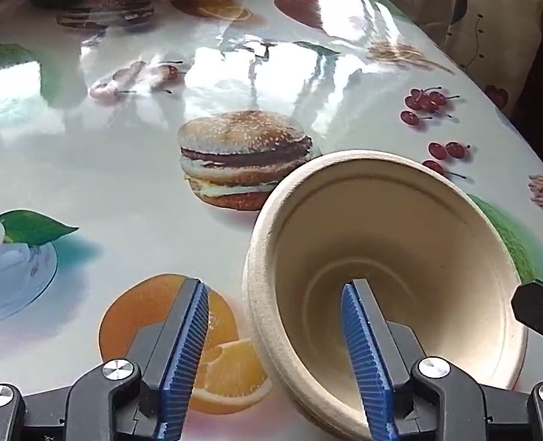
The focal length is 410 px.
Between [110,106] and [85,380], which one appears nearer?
[85,380]

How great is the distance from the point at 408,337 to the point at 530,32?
1.936ft

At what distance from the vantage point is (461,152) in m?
0.318

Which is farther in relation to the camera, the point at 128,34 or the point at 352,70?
the point at 352,70

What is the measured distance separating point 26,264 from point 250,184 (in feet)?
0.440

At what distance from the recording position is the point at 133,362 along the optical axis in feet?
0.274

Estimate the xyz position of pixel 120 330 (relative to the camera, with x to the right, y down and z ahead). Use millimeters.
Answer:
(-68, 51, 173)

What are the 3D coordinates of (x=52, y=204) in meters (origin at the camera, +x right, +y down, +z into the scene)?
(-0.117, -0.007, 0.198)

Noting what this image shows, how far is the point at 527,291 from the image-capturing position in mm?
139

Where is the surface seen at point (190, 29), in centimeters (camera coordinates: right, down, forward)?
(-7.1, -16.6, 32.7)

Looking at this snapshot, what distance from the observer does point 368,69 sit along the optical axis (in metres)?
0.358

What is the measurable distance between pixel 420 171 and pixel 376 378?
121 mm

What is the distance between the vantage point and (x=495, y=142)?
33.5cm

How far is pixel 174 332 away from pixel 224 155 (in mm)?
168

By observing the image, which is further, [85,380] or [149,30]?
[149,30]

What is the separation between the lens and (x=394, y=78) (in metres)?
0.357

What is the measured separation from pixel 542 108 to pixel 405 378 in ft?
3.358

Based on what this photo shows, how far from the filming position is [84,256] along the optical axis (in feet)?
0.618

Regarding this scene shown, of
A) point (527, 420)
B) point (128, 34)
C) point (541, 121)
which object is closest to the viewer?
point (527, 420)

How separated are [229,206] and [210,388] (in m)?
0.101

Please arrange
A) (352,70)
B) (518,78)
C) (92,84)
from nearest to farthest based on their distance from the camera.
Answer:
(92,84), (352,70), (518,78)

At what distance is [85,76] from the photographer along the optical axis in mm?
259

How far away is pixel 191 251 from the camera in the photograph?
0.207m
